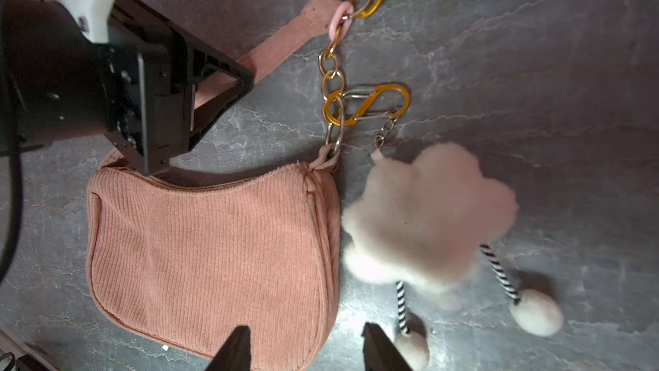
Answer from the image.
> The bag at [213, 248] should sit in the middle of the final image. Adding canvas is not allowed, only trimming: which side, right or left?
right
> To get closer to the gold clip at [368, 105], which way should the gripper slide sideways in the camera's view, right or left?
right
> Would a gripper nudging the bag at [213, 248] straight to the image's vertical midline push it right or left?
right
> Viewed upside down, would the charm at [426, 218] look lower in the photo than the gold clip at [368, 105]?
no
